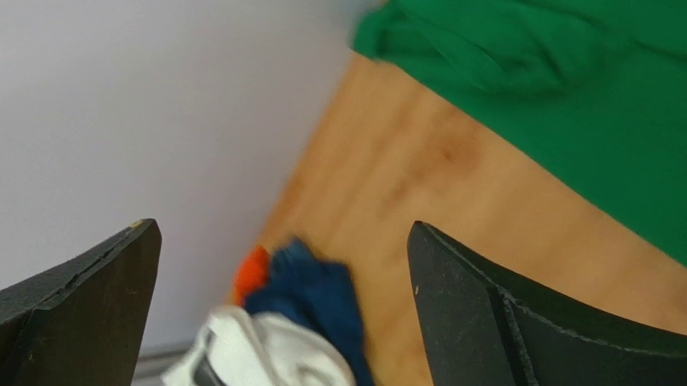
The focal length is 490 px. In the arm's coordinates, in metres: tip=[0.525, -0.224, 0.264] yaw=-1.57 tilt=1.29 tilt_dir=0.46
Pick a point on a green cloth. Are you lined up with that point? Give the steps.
Green cloth: at (569, 15)
Going straight down, the gripper lands at: (637, 247)
Offset right in the image ≈ -0.022 m
Offset up in the image ≈ 0.152 m
Image right, in the arm's axes = (cos(yaw), sin(yaw)) = (cos(-1.57), sin(-1.57)) = (0.001, -1.000)
Image up, in the arm's axes = (-sin(yaw), cos(yaw)) = (1.000, 0.001)
Move = offset right × image right + offset up × image up = -0.022 × (0.001, -1.000) + 0.152 × (1.000, 0.001) = (0.152, 0.022) m
Target = tip + move = (0.525, -0.224) + (0.152, 0.022) = (0.677, -0.202) m
Length of the move = √(0.152² + 0.022²) = 0.154 m
Lined up (within 0.02 m)? 0.154 ≥ 0.02, so no
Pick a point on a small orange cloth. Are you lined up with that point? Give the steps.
Small orange cloth: at (251, 278)
Going straight down, the gripper lands at: (637, 247)
Offset right in the image ≈ -0.348 m
Offset up in the image ≈ -0.032 m
Image right, in the arm's axes = (cos(yaw), sin(yaw)) = (cos(-1.57), sin(-1.57)) = (0.001, -1.000)
Image up, in the arm's axes = (-sin(yaw), cos(yaw)) = (1.000, 0.001)
Move = offset right × image right + offset up × image up = -0.348 × (0.001, -1.000) + (-0.032) × (1.000, 0.001) = (-0.032, 0.348) m
Target = tip + move = (0.525, -0.224) + (-0.032, 0.348) = (0.493, 0.124) m
Length of the move = √((-0.032)² + 0.348²) = 0.349 m
Lined up (within 0.02 m)? 0.349 ≥ 0.02, so no
